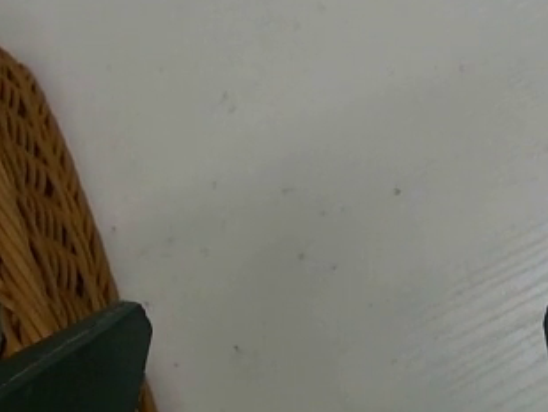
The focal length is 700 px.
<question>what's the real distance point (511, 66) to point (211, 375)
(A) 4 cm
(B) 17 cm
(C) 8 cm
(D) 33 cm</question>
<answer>B</answer>
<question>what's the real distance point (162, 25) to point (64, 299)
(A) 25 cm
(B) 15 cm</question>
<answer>B</answer>
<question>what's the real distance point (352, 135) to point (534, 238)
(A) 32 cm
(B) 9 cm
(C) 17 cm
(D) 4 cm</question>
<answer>B</answer>
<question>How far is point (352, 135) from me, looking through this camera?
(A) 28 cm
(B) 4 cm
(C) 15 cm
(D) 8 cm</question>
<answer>A</answer>
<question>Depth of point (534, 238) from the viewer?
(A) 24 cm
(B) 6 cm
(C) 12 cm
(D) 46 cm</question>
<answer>A</answer>
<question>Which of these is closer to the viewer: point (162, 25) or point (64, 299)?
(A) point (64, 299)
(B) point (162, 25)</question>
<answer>A</answer>
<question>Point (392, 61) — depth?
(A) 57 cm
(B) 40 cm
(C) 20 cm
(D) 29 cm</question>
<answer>D</answer>
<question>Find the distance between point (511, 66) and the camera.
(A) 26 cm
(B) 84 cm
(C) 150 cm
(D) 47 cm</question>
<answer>A</answer>
